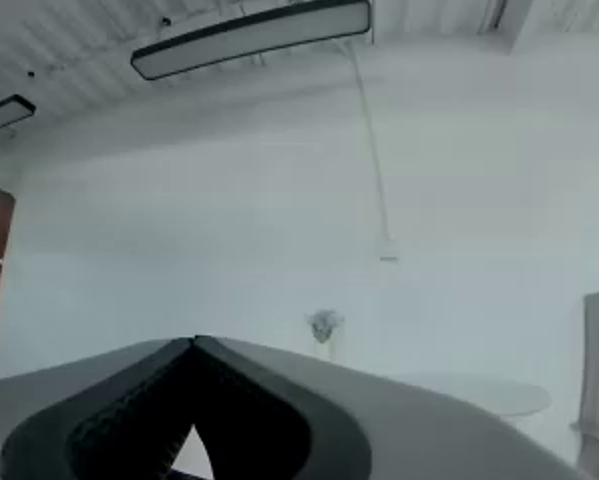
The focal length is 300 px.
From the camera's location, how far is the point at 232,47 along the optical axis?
1.252 m

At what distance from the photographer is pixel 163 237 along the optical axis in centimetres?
170.4

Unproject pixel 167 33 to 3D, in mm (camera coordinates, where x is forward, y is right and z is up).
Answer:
(1432, -722, 1249)

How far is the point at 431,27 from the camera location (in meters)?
1.684

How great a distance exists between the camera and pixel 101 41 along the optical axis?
136.5cm

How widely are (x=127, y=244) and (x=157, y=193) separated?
1.272ft

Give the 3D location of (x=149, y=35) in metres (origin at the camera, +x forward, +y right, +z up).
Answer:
(1.422, -0.845, 1.258)

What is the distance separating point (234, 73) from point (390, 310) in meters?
1.764

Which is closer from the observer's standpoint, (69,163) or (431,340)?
(431,340)

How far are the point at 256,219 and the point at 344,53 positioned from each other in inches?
48.63

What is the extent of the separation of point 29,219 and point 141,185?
123.9 centimetres

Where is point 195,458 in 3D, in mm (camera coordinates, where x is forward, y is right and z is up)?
(1431, -460, -1197)

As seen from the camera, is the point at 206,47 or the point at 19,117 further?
the point at 19,117

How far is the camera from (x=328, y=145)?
169.7 centimetres

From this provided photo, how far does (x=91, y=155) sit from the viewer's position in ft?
6.333

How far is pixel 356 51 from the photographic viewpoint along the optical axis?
1804 millimetres

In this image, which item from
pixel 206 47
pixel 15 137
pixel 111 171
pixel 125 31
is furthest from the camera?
pixel 15 137

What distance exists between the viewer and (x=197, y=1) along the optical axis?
1.276m

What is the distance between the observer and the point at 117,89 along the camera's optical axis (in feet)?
6.106

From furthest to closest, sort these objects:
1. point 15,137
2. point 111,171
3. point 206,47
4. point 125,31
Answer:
point 15,137 > point 111,171 > point 125,31 > point 206,47

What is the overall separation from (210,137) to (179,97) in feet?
1.601

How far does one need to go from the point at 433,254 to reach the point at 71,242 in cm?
227.6

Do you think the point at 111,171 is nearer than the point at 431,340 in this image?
No
